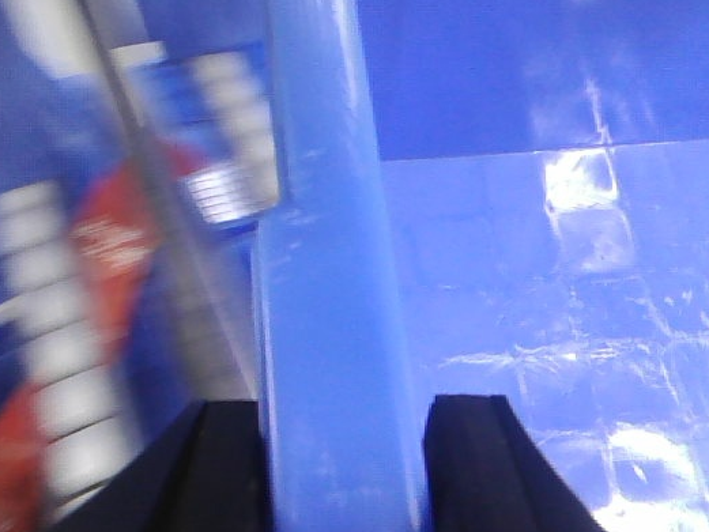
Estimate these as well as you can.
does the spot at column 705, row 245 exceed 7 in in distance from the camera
Yep.

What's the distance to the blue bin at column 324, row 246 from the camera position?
4.2 in.

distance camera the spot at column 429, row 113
11.9 in.

